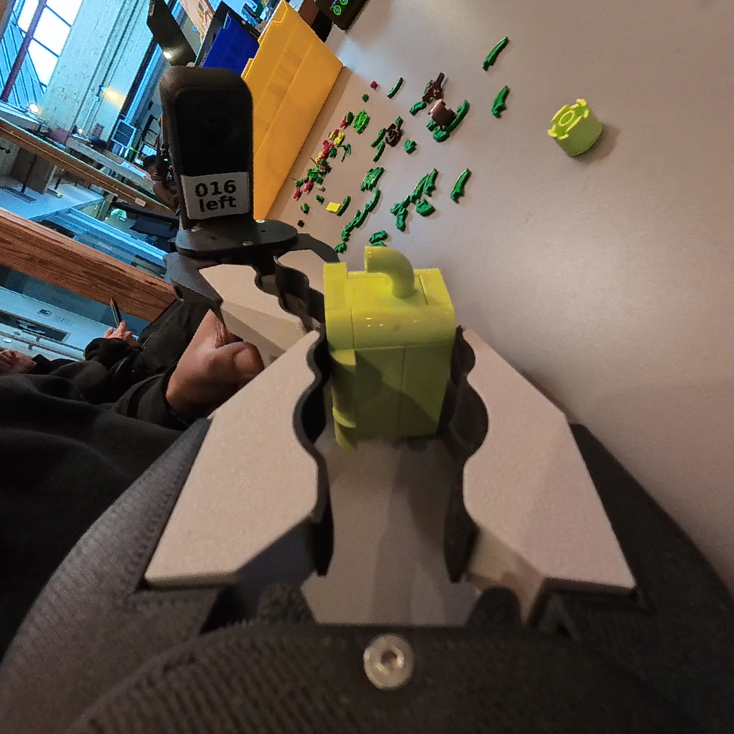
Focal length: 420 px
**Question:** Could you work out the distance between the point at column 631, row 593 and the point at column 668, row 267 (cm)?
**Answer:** Around 10 centimeters.

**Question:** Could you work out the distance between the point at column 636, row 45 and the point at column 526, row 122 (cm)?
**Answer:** Around 5 centimeters.

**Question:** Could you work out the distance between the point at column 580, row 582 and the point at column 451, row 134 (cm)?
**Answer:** Around 27 centimeters.

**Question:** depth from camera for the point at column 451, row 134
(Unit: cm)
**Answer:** Around 27 centimeters.

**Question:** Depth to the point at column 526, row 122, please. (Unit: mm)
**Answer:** Around 205 millimeters.

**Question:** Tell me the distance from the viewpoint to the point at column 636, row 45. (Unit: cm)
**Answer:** Around 16 centimeters.

